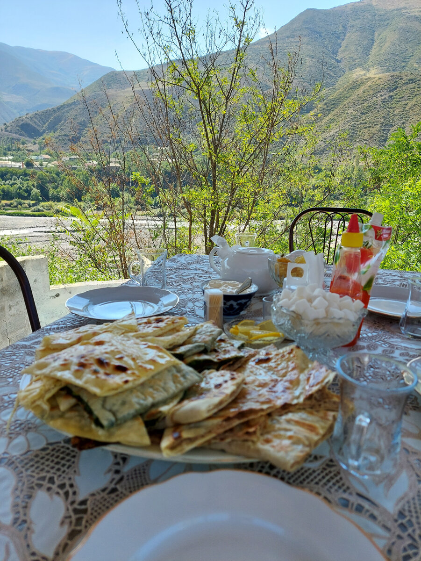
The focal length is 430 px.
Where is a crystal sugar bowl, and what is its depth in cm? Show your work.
Location: (317, 317)
Edges: (272, 311), (360, 322)
Size in pixels = sqrt((360 - 272)^2 + (322 - 311)^2) = 89 px
Actual size: about 12.8 cm
Depth = focal length * actual size / size in pixels = 430 * 12.8 / 89 = 61.8 cm
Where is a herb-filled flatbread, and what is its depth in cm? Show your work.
Location: (104, 385)
Edges: (17, 399), (199, 373)
Size in pixels = sqrt((199 - 17)^2 + (399 - 373)^2) = 184 px
Actual size: about 20.3 cm
Depth = focal length * actual size / size in pixels = 430 * 20.3 / 184 = 47.4 cm
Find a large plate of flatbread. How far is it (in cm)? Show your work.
Location: (180, 392)
Edges: (23, 372), (334, 412)
Size in pixels = sqrt((334 - 23)^2 + (412 - 372)^2) = 314 px
Actual size: about 34.8 cm
Depth = focal length * actual size / size in pixels = 430 * 34.8 / 314 = 47.7 cm
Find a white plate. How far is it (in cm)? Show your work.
Location: (121, 302)
Edges: (65, 305), (177, 299)
Size in pixels = sqrt((177 - 65)^2 + (305 - 299)^2) = 112 px
Actual size: about 23.0 cm
Depth = focal length * actual size / size in pixels = 430 * 23.0 / 112 = 88.3 cm
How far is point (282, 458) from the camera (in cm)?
42.2
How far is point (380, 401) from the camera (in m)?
0.46
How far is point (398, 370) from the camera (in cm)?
50.1
